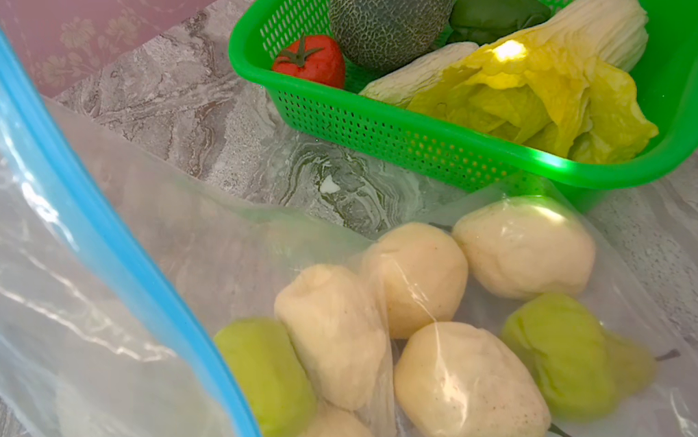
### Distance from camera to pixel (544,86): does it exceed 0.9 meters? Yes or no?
no

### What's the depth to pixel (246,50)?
44.7 centimeters or so.

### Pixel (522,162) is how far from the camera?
Pixel (522,162) sits about 33.4 centimeters away.

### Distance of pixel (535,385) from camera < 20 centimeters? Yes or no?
no

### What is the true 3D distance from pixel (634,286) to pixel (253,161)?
About 34.3 centimeters apart.

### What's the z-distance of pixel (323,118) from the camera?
44.3 centimeters, roughly.

